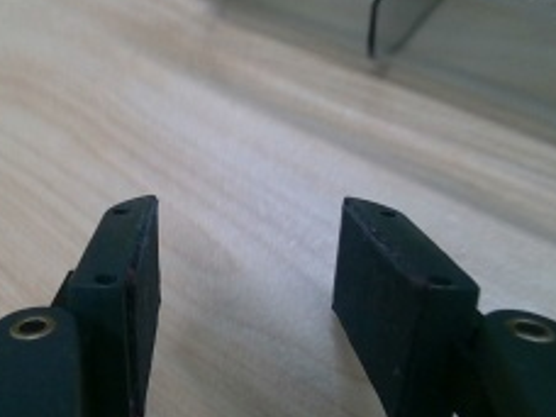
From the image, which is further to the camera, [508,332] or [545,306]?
[545,306]

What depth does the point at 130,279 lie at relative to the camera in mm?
71

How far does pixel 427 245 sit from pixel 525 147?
6.7cm

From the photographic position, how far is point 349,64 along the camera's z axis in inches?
6.10

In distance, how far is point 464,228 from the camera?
0.123 m

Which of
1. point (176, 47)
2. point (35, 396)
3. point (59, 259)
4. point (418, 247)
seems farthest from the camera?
point (176, 47)

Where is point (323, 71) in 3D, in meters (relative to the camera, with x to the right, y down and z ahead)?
(0.012, -0.039, 0.154)

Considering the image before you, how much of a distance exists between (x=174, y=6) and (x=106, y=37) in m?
0.026

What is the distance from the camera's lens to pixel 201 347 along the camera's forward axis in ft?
0.362

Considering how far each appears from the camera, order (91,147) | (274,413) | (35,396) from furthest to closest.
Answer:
(91,147) → (274,413) → (35,396)

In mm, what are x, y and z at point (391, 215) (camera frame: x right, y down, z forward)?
(18, 1, 92)

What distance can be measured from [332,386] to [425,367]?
3.5 centimetres

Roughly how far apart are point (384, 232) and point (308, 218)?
0.043m

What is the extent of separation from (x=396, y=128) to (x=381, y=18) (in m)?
0.042

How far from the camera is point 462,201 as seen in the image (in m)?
0.127

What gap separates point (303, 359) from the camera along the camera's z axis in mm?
108

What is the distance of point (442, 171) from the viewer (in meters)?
0.132

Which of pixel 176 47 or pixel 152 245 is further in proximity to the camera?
pixel 176 47

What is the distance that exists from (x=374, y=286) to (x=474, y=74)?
8.9 cm

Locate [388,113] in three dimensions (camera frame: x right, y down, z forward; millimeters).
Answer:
(28, -25, 144)

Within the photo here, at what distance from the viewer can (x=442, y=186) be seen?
0.130 meters

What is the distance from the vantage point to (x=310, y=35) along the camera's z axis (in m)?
0.163

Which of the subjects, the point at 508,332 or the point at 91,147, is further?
the point at 91,147
